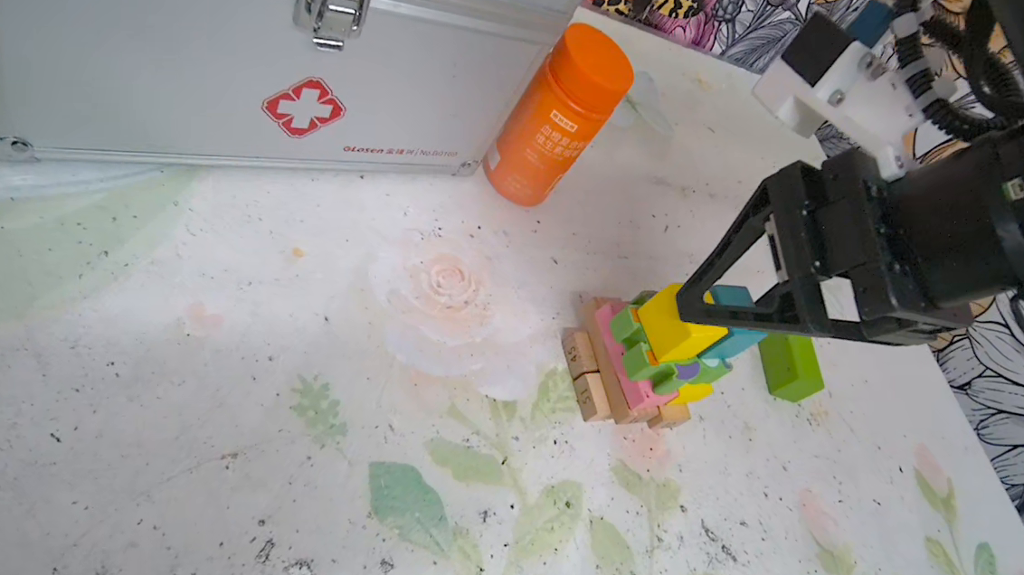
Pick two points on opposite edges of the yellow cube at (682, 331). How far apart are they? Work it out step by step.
Physical size ≈ 3.7 cm
Opposite edges: (656, 294), (699, 354)
Apparent size = √((699 − 656)² + (354 − 294)²) = 74 px
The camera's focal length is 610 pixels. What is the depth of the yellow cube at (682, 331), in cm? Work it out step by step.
Distance = focal length × physical size ÷ apparent size = 610 × 3.7 ÷ 74 = 30.5 cm
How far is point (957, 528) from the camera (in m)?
0.526
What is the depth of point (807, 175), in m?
0.255
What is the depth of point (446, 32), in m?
0.306
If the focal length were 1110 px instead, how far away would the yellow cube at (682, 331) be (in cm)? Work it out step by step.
Distance = focal length × physical size ÷ apparent size = 1110 × 3.7 ÷ 74 = 55.5 cm
